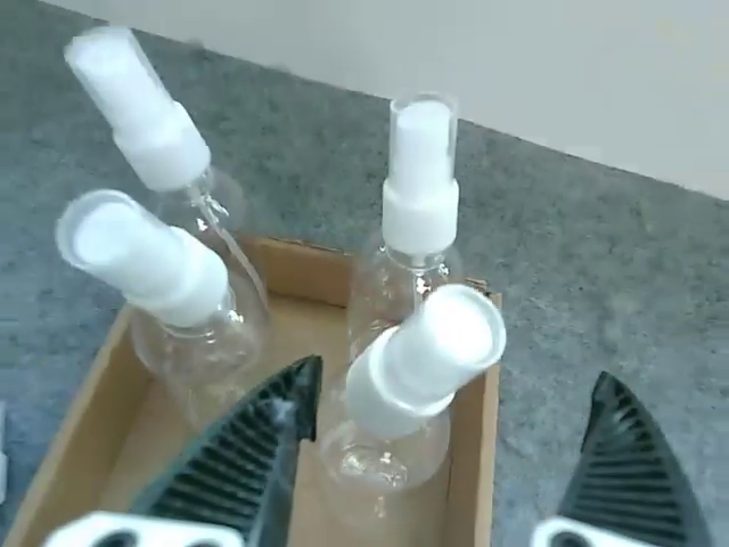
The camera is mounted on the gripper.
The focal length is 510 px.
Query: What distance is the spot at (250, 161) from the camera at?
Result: About 31 cm from the camera.
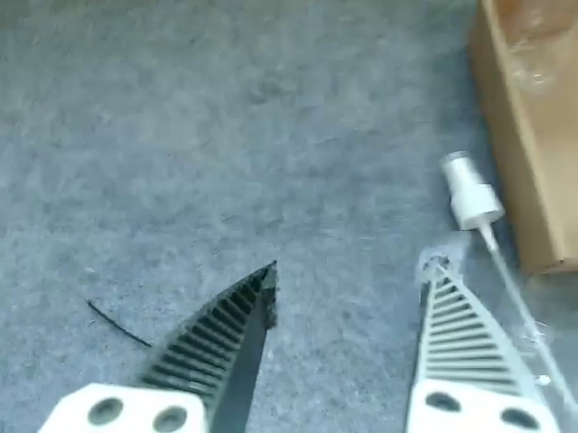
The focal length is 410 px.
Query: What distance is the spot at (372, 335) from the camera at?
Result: About 23 cm from the camera.
